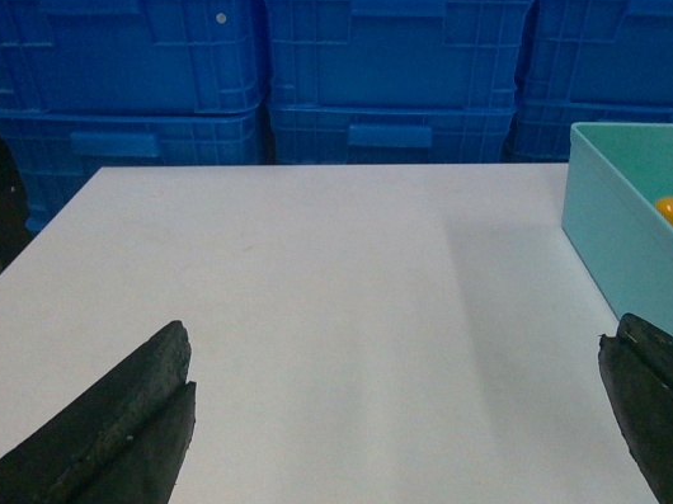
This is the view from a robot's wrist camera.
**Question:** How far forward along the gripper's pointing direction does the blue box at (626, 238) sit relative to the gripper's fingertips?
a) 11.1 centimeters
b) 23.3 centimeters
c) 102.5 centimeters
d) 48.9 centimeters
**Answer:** b) 23.3 centimeters

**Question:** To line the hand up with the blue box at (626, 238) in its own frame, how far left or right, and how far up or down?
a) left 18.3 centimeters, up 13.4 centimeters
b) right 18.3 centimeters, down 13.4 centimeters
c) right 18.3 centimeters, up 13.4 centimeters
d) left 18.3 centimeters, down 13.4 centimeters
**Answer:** b) right 18.3 centimeters, down 13.4 centimeters

